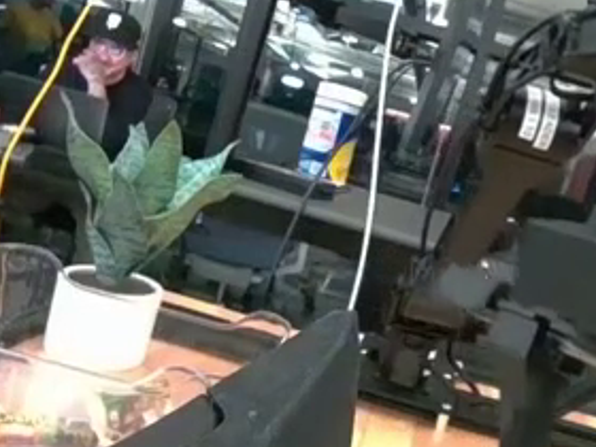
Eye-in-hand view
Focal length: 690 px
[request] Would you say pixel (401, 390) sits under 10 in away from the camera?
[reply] No.
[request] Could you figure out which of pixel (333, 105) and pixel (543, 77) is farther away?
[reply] Pixel (333, 105).
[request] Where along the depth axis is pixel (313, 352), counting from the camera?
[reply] About 3.5 in.
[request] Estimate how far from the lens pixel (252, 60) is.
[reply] About 46.9 in.
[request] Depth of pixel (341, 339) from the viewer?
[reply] About 3.7 in.
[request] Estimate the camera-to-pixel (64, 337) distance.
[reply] About 27.1 in.
